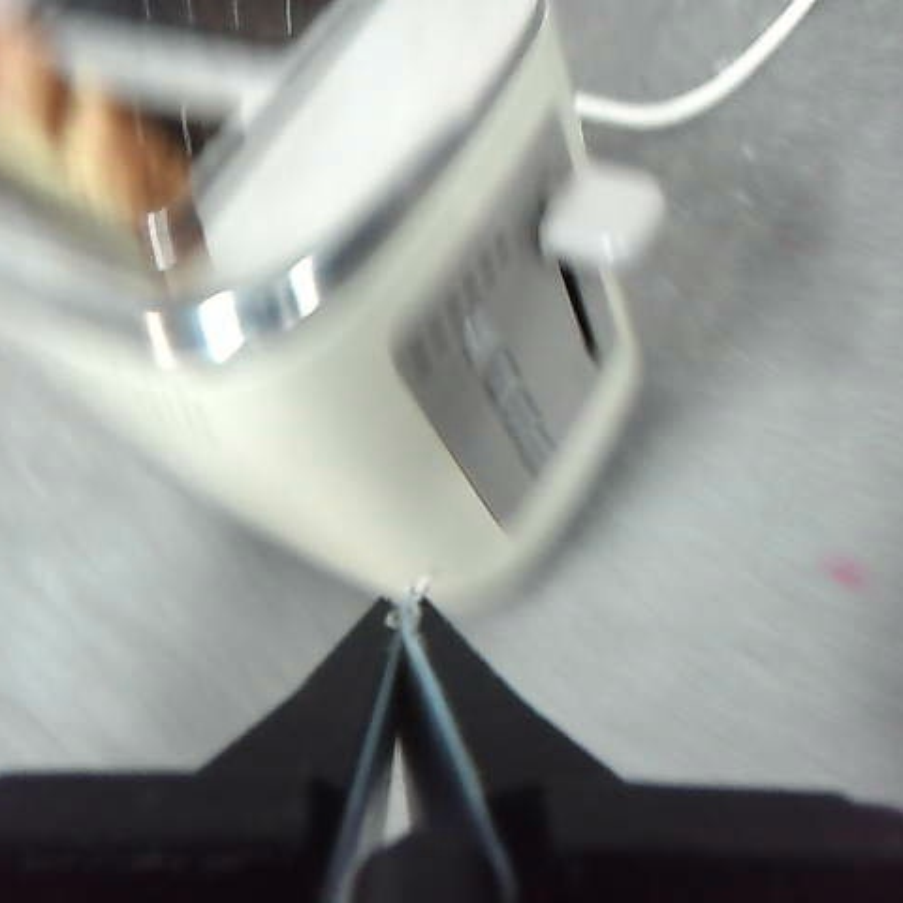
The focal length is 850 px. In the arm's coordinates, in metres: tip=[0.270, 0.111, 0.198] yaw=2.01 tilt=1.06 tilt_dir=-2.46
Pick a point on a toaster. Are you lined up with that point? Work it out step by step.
Toaster: pixel (388, 367)
Spot straight below the gripper: (641, 852)
Offset right in the picture ≈ -0.021 m
Offset up in the picture ≈ 0.084 m
Picture right, in the arm's axes = (cos(yaw), sin(yaw)) = (cos(2.01), sin(2.01)) = (-0.425, 0.905)
Picture up, in the arm's axes = (-sin(yaw), cos(yaw)) = (-0.905, -0.425)
Move = offset right · picture right + offset up · picture up = -0.021 · (-0.425, 0.905) + 0.084 · (-0.905, -0.425) = (-0.067, -0.055) m
Goal = tip + move = (0.270, 0.111) + (-0.067, -0.055) = (0.203, 0.056) m
Length of the move = √((-0.067)² + (-0.055)²) = 0.087 m
Lined up (within 0.02 m)? 0.087 ≥ 0.02, so no
